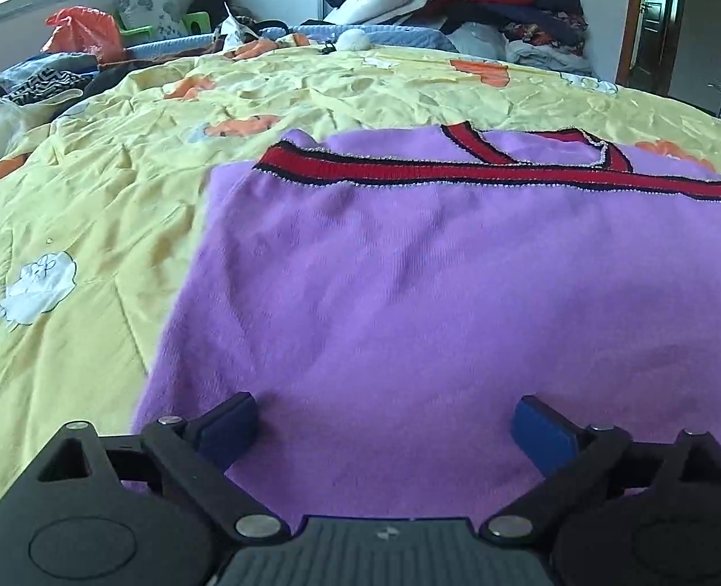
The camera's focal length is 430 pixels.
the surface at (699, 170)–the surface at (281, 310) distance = 41.1cm.
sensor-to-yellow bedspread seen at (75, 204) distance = 28.2cm.
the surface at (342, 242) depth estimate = 21.9cm.
